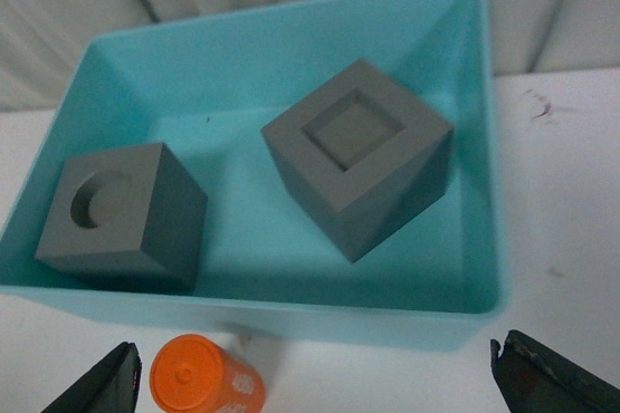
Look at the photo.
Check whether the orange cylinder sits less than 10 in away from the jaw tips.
yep
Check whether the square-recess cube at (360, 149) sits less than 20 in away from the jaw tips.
yep
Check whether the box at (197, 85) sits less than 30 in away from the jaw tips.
yep
